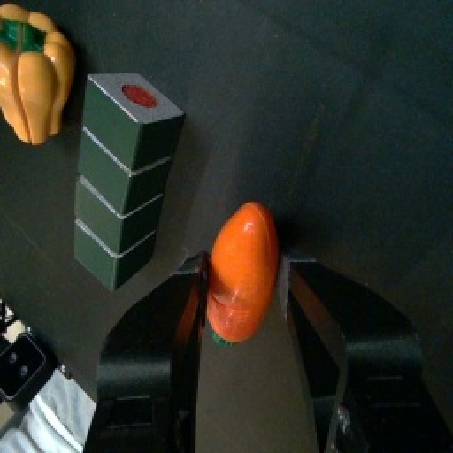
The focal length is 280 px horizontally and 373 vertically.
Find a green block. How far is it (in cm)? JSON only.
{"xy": [119, 232], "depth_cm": 15.8}
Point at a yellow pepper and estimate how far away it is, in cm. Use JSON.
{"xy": [36, 61], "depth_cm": 15.6}
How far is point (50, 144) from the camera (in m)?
0.227
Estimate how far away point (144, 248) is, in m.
0.188
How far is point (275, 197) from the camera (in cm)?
14.6
